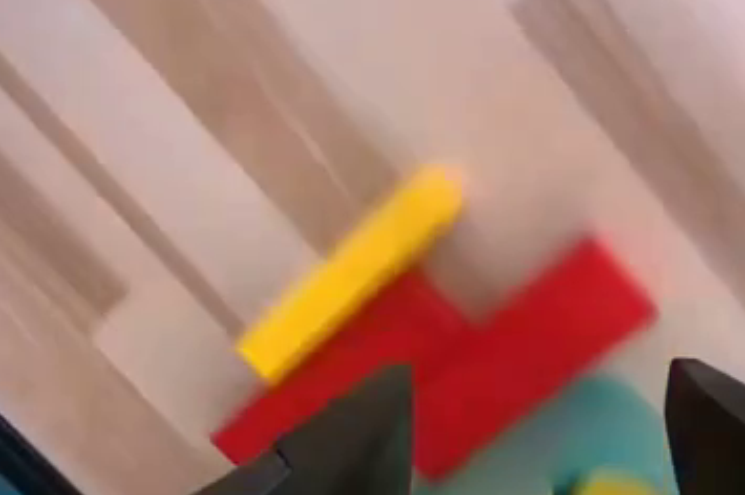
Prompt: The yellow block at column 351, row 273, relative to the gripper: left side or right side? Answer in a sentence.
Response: For alignment with the yellow block at column 351, row 273, the direction of travel is left.

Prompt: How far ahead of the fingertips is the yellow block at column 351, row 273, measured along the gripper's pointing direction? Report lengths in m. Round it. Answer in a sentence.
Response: Measured along the approach axis, the fingertips are short of the yellow block at column 351, row 273 by 0.08 m.

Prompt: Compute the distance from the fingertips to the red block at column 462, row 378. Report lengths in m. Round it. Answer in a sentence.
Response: Distance from the claw tips to the red block at column 462, row 378 is estimated at 0.09 m.

